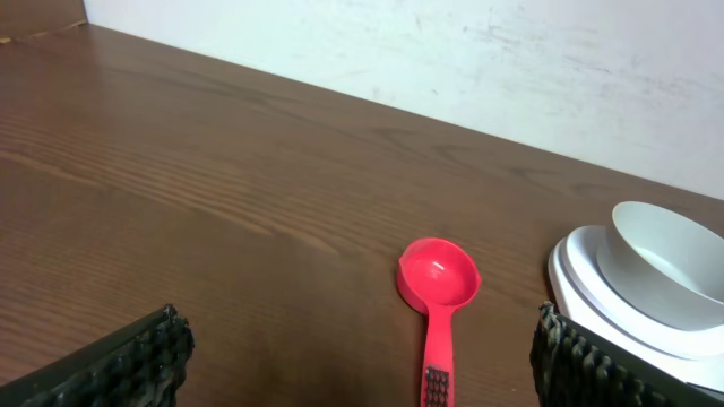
<question>If the robot kept only the left half of the image, would the bowl at (660,254) still be visible?
[A] no
[B] yes</question>
<answer>[A] no</answer>
<question>If an object at the centre and the bowl at (660,254) were listed from right to left, would the bowl at (660,254) be listed after or before the centre object?
[A] after
[B] before</question>
<answer>[B] before</answer>
